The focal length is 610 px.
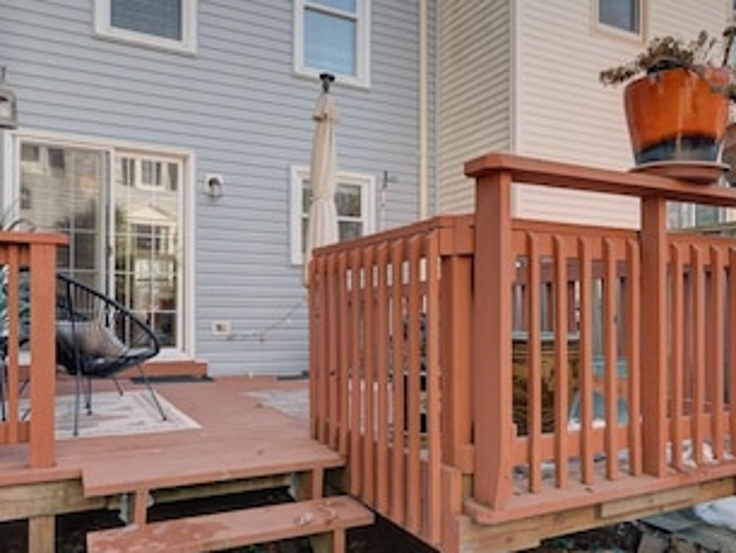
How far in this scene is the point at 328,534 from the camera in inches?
92.0

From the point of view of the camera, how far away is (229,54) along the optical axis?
6078mm

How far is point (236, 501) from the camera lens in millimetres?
3591

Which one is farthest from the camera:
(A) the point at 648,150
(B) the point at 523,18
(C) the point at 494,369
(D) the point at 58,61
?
(B) the point at 523,18

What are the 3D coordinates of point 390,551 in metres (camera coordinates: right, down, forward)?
(0.11, 1.39, 3.02)

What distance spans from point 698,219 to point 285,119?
566 centimetres

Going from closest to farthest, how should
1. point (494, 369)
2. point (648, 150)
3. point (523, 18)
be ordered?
point (494, 369) < point (648, 150) < point (523, 18)

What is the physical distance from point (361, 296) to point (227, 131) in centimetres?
401

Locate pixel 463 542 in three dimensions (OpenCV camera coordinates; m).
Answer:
(0.31, 0.87, 1.96)

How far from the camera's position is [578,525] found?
7.14ft

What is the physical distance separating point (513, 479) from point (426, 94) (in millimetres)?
5623

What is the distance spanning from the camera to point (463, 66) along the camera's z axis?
271 inches

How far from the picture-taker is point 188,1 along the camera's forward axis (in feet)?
19.4

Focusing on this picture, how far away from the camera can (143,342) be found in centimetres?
552

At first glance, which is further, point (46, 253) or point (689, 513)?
point (689, 513)

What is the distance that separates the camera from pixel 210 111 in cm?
594

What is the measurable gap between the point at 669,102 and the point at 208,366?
15.3 ft

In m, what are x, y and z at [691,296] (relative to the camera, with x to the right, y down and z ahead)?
(1.27, 0.09, 2.41)

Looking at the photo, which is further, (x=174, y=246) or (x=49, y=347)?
(x=174, y=246)

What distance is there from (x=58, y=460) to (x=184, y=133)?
3.92 meters

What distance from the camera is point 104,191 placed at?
5.48 m

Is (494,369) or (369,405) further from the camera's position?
(369,405)

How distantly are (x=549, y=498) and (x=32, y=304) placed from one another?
6.64 feet
